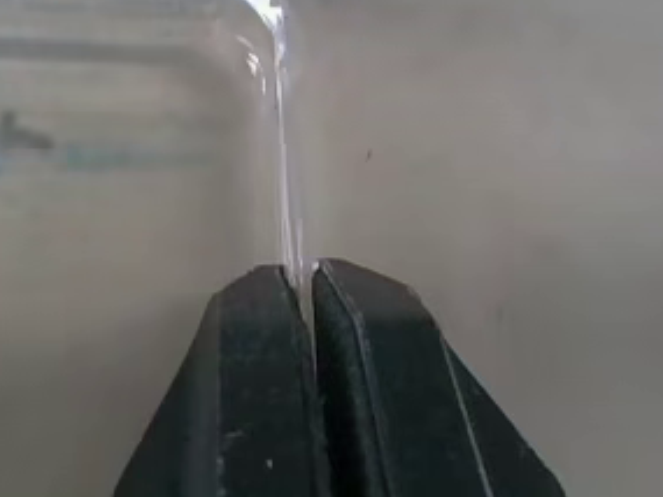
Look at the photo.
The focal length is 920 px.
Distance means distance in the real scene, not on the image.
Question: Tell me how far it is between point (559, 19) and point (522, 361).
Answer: Around 5.5 cm, point to point.

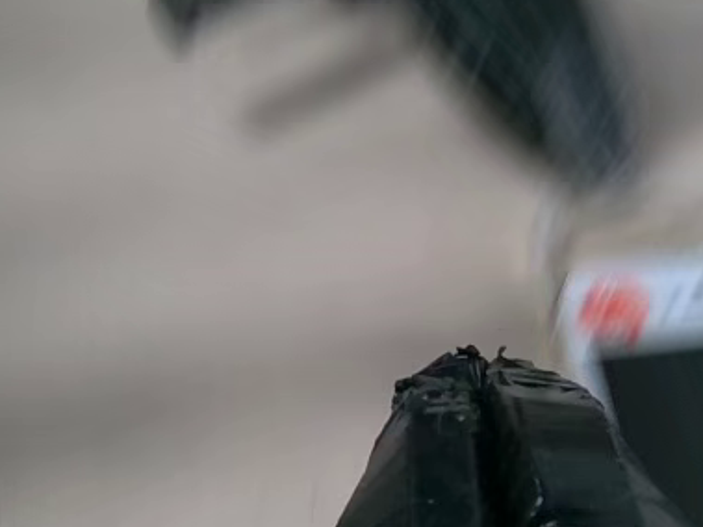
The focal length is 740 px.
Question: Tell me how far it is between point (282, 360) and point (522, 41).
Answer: Around 7.9 cm, point to point.

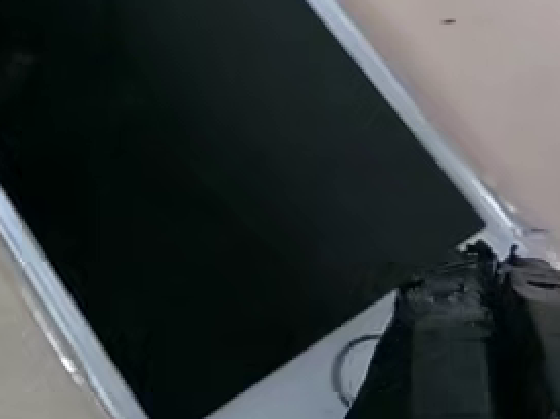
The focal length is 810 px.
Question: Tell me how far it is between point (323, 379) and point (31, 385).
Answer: Around 3.7 cm, point to point.

